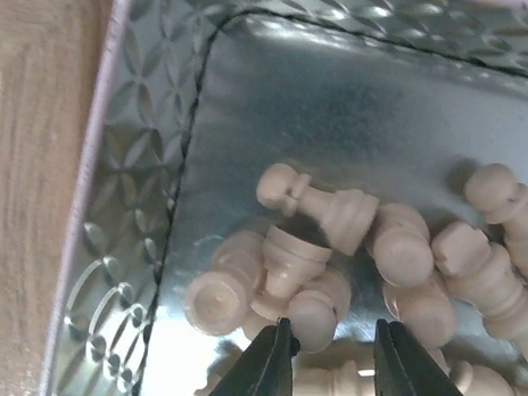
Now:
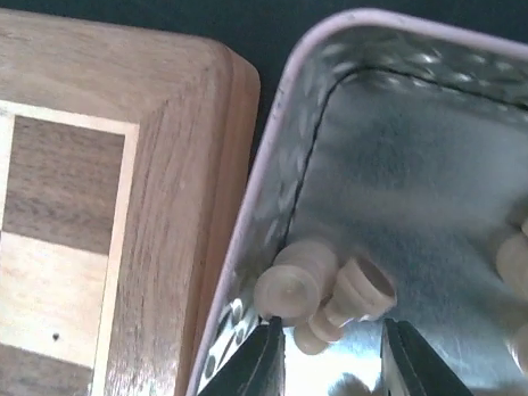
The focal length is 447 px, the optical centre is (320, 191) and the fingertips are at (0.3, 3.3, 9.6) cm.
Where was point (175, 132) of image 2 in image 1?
[41, 79]
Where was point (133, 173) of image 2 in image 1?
out of view
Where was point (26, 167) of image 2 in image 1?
out of view
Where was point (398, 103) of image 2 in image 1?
[284, 50]
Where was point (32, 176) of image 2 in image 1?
out of view
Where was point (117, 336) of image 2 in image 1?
out of view
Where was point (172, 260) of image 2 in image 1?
[49, 217]
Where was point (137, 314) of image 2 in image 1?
[17, 278]
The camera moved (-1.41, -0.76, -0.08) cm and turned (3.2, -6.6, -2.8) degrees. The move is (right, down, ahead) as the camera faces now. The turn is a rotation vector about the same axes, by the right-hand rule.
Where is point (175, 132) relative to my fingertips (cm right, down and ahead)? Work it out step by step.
Match in image 1: (41, 79)
Lens distortion: small
Without the rotation = (41, 79) rotated by (-3.2, 6.6, 2.8) degrees = (116, 100)
Disparity in x = 116 - 175 = -59 px
Pixels from centre = 116 - 320 = -204 px
Depth = (focal length * move right - pixels from centre * move ahead) / disparity = (447 * (-1.41) - (-204) * (-0.08)) / (-59) = (-630.27 - 16.32) / (-59) = -646.59 / (-59) = 11.0 cm
Right of the camera = (x - centre x) * depth / focal length = (175 - 320) * 11.0 / 447 = -3.6 cm
Down from the camera = (y - centre y) * depth / focal length = (132 - 191) * 11.0 / 447 = -1.5 cm
Offset = (right, down, depth) - fingertips = (-3.6, -1.5, 11.0) - (0.3, 3.3, 9.6) = (-3.9, -4.8, 1.4) cm
Would closing now pinch that exact spot? no
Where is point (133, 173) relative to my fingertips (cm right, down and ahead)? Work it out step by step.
Match in image 1: out of view, so can't triangulate
Estimated depth ≈ 10.6 cm
Right of the camera = (x - centre x) * depth / focal length = (133 - 320) * 10.6 / 447 = -4.4 cm
Down from the camera = (y - centre y) * depth / focal length = (173 - 191) * 10.6 / 447 = -0.4 cm
Offset = (right, down, depth) - fingertips = (-4.4, -0.4, 10.6) - (0.3, 3.3, 9.6) = (-4.7, -3.7, 1.0) cm
Would closing now pinch that exact spot? no
